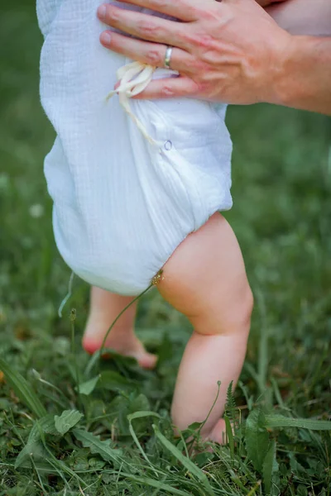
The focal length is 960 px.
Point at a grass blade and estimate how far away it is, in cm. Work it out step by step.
Pixel: (184, 460)
Edges: (152, 426), (213, 494)
Size in pixels = √((213 - 152)² + (494 - 426)²) = 91 px
Physical size ≈ 8.4 cm
Depth = focal length × physical size / size in pixels = 960 × 8.4 / 91 = 88.6 cm
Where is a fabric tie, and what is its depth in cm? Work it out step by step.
Pixel: (133, 88)
Edges: (131, 63), (149, 142)
Size in pixels = √((149 - 131)² + (142 - 63)²) = 81 px
Physical size ≈ 7.6 cm
Depth = focal length × physical size / size in pixels = 960 × 7.6 / 81 = 90.1 cm
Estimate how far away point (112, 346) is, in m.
1.14
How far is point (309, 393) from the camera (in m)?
1.08
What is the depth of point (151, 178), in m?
0.91
